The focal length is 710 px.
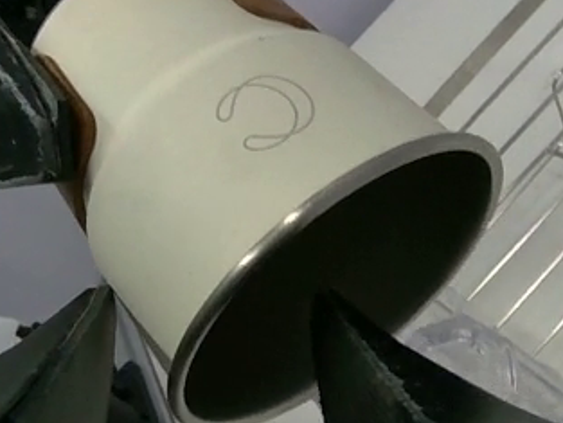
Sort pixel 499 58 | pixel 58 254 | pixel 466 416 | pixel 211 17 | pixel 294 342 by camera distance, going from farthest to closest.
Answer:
1. pixel 58 254
2. pixel 499 58
3. pixel 294 342
4. pixel 211 17
5. pixel 466 416

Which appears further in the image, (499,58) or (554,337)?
(499,58)

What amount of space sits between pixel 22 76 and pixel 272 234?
64 mm

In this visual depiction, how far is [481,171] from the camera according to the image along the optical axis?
0.471ft

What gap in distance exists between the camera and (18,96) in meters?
0.13

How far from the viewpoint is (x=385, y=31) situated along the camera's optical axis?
795 mm

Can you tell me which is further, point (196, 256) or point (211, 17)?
point (211, 17)

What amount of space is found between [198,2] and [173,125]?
3.1cm

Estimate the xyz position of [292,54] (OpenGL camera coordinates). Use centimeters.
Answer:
(0.2, 2.9, -13.2)

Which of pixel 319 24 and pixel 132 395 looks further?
pixel 319 24

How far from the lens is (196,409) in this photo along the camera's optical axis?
0.446 ft

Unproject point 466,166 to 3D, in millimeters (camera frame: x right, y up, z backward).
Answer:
(36, 9, -144)

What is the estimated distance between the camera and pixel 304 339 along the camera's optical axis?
0.16m

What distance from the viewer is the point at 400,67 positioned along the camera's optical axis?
0.73 meters

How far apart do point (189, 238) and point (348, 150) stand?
0.097 ft

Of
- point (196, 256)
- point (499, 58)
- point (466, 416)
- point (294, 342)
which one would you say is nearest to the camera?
point (466, 416)

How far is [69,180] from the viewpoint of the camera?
136 mm

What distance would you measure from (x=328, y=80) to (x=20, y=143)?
0.205ft

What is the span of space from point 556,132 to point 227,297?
474 mm

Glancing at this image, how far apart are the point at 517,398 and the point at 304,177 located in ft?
0.72

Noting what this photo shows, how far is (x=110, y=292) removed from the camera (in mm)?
134

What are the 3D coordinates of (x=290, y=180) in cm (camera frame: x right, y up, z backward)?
(0.1, 0.5, -11.3)

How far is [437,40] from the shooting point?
71.2 centimetres
